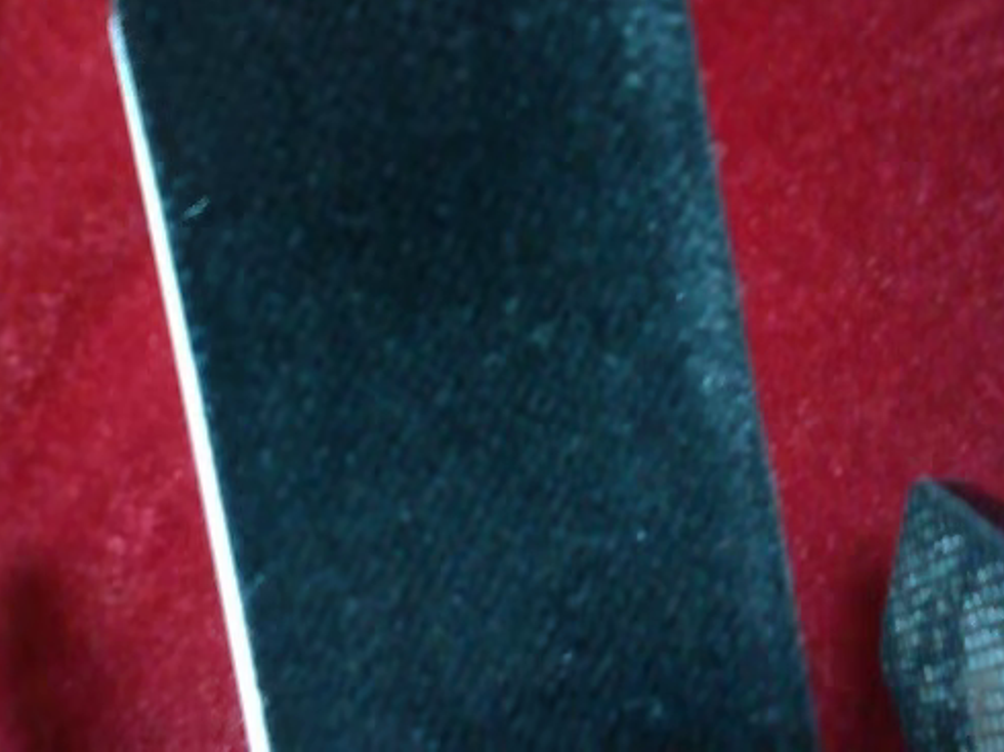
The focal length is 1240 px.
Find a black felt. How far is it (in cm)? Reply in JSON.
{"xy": [408, 50], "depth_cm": 11.9}
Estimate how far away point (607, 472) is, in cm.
12.3
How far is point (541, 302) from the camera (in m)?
0.121
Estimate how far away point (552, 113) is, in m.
0.120
